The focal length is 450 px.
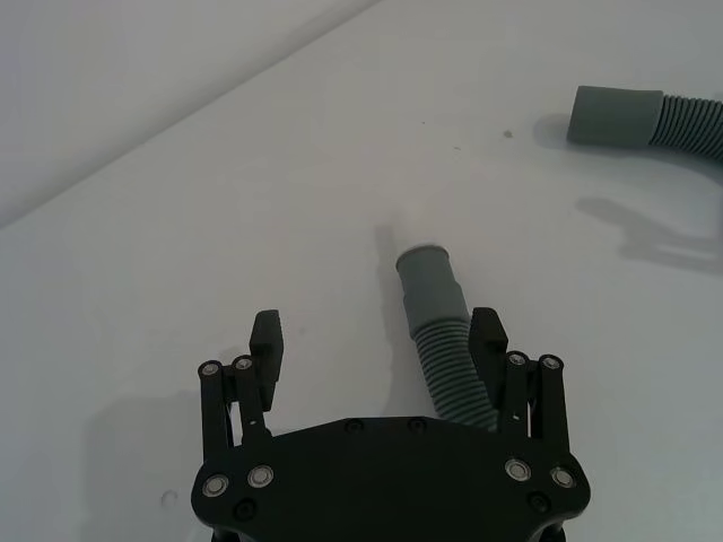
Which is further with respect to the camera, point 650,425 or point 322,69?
point 322,69

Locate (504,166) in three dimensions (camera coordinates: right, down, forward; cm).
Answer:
(8.0, -5.9, 24.6)

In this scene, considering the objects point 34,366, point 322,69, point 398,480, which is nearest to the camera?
point 398,480

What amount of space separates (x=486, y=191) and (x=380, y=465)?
176mm

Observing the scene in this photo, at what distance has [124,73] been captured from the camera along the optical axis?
295 millimetres

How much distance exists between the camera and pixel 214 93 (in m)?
0.338

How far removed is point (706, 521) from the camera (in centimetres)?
15.9

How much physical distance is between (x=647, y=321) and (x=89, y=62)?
1.140 ft

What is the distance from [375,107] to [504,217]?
11.6 cm

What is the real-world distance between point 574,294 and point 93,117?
31.6 centimetres

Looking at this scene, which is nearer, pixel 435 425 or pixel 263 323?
pixel 435 425

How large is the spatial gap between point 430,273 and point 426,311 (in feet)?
0.062

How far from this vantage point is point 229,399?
0.470 ft

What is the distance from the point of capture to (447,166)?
251 mm

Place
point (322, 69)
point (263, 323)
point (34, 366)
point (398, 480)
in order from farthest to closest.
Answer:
point (322, 69)
point (34, 366)
point (263, 323)
point (398, 480)

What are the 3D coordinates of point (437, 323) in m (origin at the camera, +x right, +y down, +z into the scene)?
(0.032, 0.021, 0.183)

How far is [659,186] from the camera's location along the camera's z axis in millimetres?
231

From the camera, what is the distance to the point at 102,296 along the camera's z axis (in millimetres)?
244

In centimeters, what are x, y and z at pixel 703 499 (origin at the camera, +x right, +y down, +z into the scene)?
(12.6, 8.4, 16.2)

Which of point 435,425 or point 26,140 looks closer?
point 435,425

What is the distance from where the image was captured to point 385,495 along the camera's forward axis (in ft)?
0.301

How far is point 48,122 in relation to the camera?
0.283 metres

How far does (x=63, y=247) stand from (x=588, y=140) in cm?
31.2
